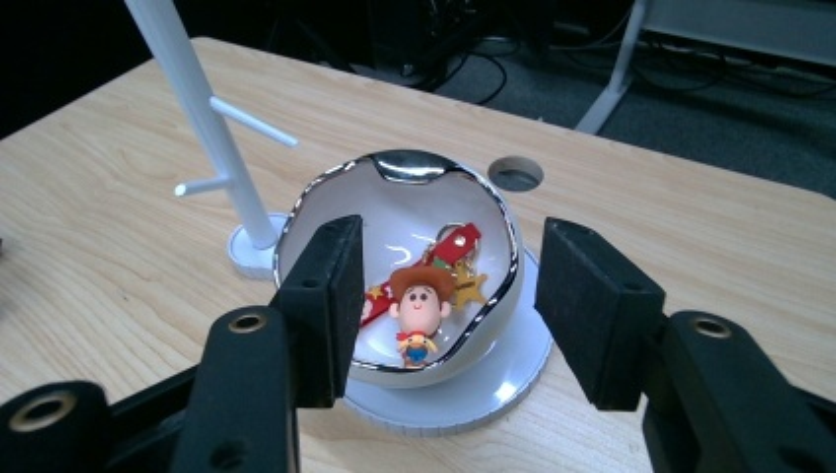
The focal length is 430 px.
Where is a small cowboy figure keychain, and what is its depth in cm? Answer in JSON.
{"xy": [422, 284], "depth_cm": 25.8}
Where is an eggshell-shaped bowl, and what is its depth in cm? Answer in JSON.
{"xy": [405, 172], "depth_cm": 22.7}
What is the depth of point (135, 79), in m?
0.562
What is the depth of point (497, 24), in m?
1.844
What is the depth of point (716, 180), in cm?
36.6
